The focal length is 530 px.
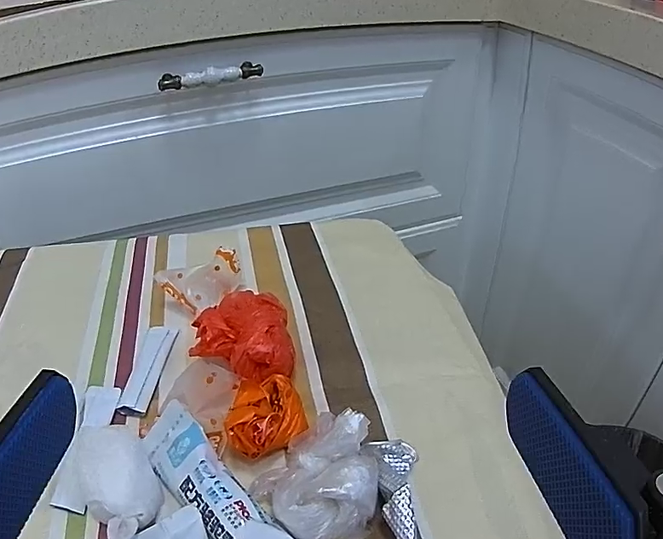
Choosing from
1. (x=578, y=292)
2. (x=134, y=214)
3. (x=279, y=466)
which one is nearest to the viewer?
(x=279, y=466)

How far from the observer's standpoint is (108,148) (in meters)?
0.557

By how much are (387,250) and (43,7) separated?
1.489 ft

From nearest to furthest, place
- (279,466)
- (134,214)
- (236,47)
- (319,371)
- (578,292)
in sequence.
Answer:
(279,466)
(319,371)
(236,47)
(134,214)
(578,292)

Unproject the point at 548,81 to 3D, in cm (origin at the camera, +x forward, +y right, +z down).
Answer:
(62.9, 29.3, -24.4)

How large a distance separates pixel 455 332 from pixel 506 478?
0.132m

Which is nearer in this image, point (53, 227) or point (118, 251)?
point (118, 251)

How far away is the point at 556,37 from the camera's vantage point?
22.31 inches

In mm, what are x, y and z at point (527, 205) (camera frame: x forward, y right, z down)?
(743, 292, -90)

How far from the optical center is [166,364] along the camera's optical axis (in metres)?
0.355

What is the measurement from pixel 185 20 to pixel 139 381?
0.378 meters

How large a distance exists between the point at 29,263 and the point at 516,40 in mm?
668

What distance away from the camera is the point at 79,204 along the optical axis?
0.577 m

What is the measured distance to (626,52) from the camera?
47.4 centimetres

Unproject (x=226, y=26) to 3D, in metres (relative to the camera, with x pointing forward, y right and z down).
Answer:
(0.517, -0.111, -0.262)

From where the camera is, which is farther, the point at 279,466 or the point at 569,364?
the point at 569,364

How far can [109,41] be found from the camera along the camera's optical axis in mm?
475

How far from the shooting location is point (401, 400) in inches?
13.07

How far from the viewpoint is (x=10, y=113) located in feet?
1.587

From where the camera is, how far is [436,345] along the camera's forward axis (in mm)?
374

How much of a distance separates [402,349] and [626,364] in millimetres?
427

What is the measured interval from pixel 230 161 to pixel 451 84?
329 mm

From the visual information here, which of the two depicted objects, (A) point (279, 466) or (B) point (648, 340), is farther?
(B) point (648, 340)
